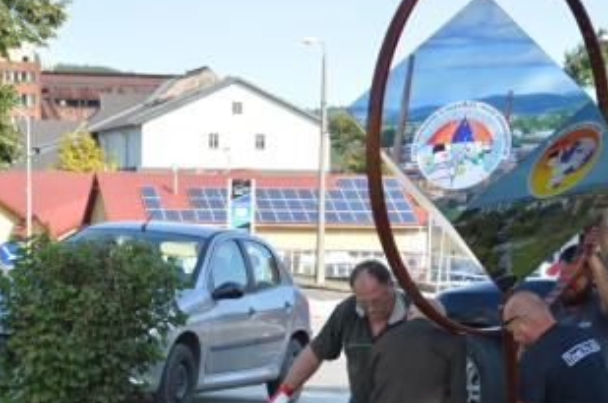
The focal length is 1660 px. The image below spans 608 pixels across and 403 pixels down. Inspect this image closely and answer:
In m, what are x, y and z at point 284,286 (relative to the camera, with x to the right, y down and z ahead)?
(-0.20, 0.87, 17.08)

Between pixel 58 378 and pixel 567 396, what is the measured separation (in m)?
5.97

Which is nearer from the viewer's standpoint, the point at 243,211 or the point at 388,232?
the point at 388,232

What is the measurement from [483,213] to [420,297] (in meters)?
0.48

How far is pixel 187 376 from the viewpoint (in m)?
15.3

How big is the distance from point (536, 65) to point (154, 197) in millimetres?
64521

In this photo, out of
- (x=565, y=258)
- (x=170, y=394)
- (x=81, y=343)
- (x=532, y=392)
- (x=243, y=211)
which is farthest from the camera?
(x=243, y=211)

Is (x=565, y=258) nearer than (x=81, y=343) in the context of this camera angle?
Yes

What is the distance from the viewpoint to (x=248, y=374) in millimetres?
16221

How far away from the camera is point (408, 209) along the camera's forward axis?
65.5 meters

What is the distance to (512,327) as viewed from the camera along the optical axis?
717 centimetres

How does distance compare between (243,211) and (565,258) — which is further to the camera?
(243,211)

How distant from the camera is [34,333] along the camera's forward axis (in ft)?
40.4

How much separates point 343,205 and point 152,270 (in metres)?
58.1

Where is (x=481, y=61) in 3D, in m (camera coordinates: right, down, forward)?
(0.82, -0.65, 7.69)

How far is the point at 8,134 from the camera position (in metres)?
60.5

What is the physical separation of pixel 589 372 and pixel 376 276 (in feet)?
4.39

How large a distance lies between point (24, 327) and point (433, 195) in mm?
5713

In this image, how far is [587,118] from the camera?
25.4 ft

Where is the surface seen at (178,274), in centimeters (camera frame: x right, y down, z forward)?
(-95, 55, 1261)

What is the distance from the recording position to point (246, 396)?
1782 centimetres

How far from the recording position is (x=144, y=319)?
12431 millimetres

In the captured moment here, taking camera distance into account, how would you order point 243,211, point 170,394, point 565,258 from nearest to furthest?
point 565,258 < point 170,394 < point 243,211
